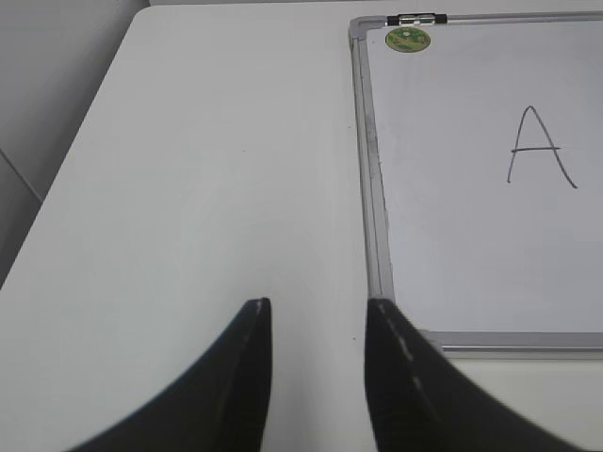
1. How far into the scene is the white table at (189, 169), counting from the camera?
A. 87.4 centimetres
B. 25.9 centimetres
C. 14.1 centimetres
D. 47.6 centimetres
D
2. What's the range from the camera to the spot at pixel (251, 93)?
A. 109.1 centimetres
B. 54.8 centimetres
B
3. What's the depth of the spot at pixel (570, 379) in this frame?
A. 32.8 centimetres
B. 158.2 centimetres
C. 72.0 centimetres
A
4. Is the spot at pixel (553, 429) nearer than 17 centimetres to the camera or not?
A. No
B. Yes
A
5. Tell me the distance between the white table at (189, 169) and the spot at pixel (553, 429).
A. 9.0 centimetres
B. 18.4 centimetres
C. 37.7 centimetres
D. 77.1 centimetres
C
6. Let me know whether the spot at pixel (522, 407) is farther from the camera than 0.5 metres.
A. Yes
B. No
B
